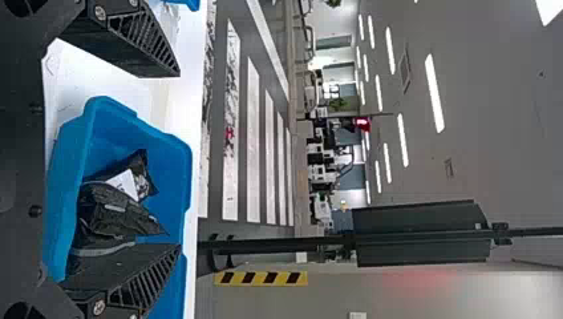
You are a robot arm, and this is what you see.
viewer distance to pixel (304, 132) - 758cm
depth at pixel (359, 57) - 782cm
greater camera distance (pixel (519, 273), pixel (211, 79)) - pixel (211, 79)
